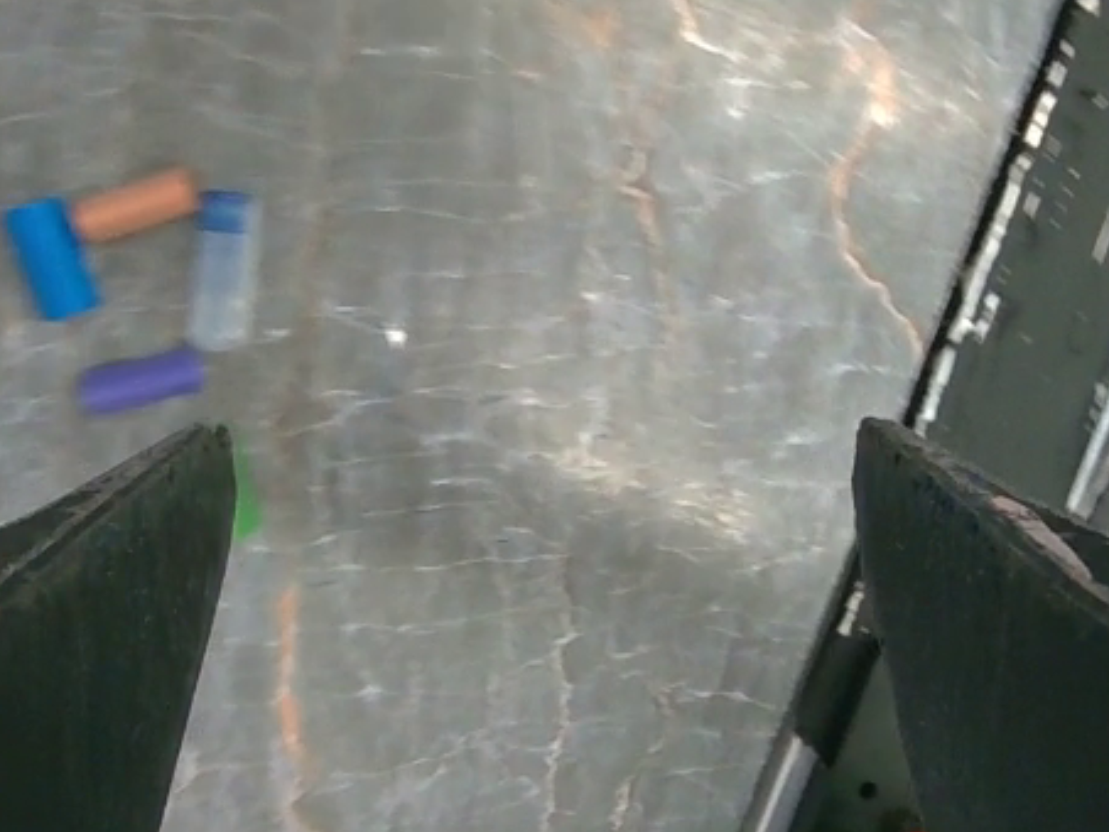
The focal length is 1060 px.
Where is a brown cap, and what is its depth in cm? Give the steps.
Location: (121, 212)
Endpoints: (73, 226), (195, 187)
Size in the image = √((195 - 73)² + (226 - 187)²) = 128 px
Real size ≈ 3.3 cm
Depth = focal length · real size / size in the image = 1060 · 3.3 / 128 = 27.3 cm
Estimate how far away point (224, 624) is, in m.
0.31
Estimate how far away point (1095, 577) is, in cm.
9.1
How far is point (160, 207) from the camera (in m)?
0.28
